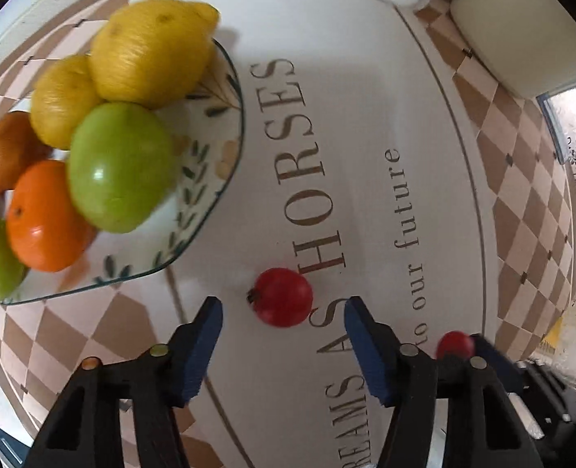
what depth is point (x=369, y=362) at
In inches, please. Approx. 3.3 inches.
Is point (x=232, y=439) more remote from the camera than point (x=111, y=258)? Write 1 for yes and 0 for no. 1
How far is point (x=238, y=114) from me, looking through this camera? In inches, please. Approx. 4.3 inches.
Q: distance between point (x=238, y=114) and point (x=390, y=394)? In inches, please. Approx. 5.1 inches.
